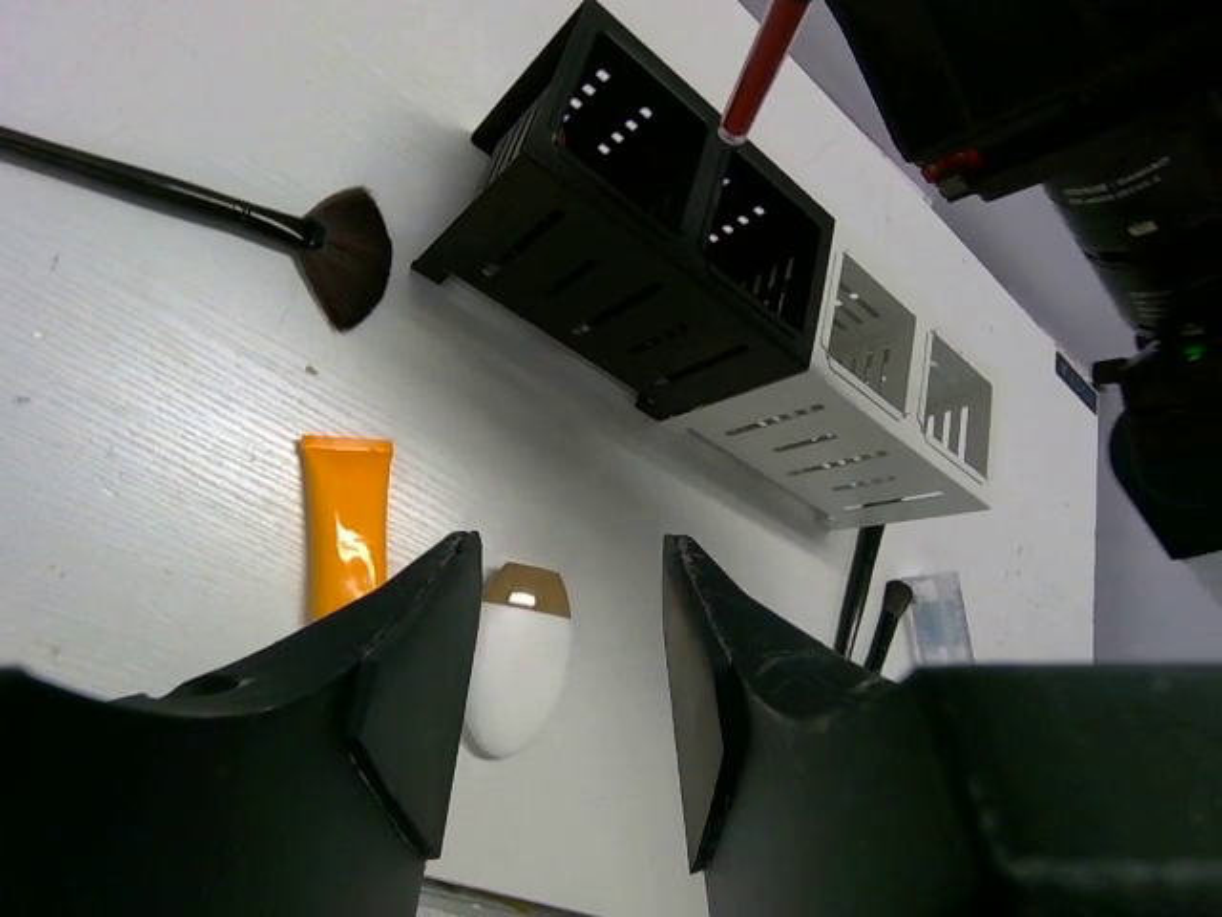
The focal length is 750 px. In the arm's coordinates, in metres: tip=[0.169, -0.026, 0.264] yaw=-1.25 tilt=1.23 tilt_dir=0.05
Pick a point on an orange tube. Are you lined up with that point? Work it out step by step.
Orange tube: pixel (346, 469)
Where the gripper would land, going straight down: (259, 609)
Error right in the picture ≈ 0.031 m
Error up in the picture ≈ 0.070 m
Picture right, in the arm's axes = (cos(yaw), sin(yaw)) = (cos(-1.25), sin(-1.25)) = (0.315, -0.949)
Picture up, in the arm's axes = (-sin(yaw), cos(yaw)) = (0.949, 0.315)
Move = error right × picture right + error up × picture up = 0.031 × (0.315, -0.949) + 0.070 × (0.949, 0.315) = (0.076, -0.007) m
Goal = tip + move = (0.169, -0.026) + (0.076, -0.007) = (0.245, -0.033) m
Length of the move = √(0.076² + (-0.007)²) = 0.076 m
Lined up (within 0.02 m)? 0.076 ≥ 0.02, so no
